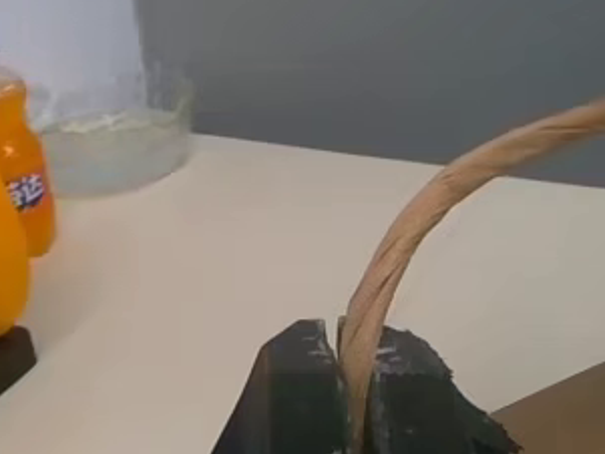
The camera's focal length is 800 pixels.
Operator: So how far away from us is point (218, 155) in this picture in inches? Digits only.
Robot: 27.5
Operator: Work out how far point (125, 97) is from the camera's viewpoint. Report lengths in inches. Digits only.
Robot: 28.8
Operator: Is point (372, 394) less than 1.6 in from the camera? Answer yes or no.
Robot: No
